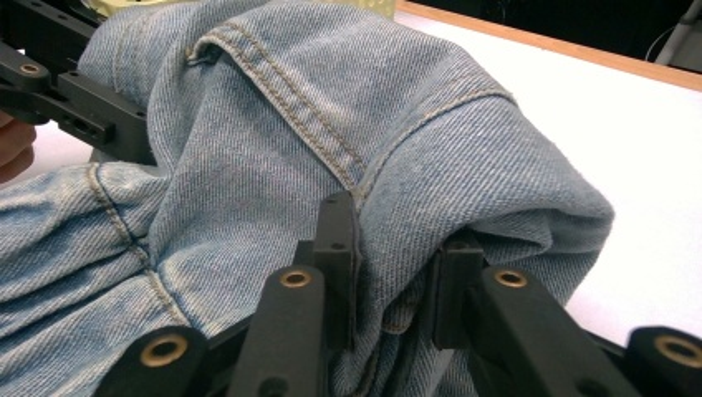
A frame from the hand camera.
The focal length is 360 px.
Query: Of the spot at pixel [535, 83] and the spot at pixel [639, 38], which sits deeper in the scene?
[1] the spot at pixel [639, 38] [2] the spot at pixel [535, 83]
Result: 1
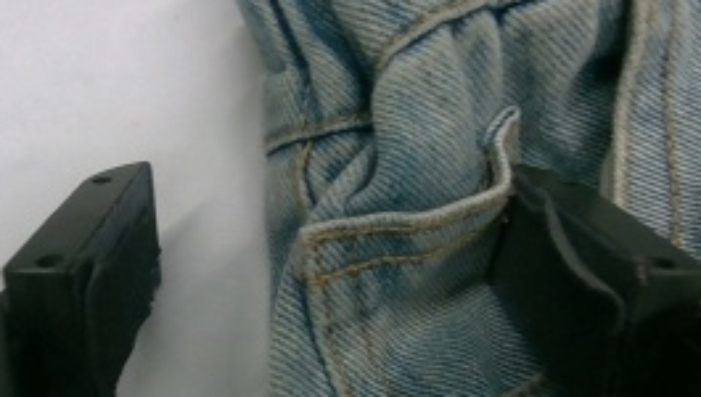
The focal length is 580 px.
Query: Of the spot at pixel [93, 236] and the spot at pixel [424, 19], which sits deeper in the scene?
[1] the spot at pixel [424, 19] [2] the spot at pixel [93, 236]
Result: 1
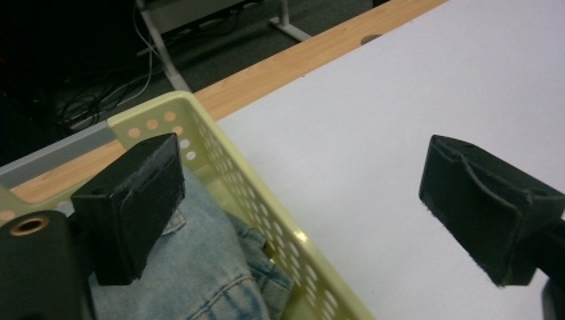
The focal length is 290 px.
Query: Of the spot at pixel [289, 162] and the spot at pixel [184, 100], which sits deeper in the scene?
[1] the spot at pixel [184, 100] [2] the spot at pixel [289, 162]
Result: 2
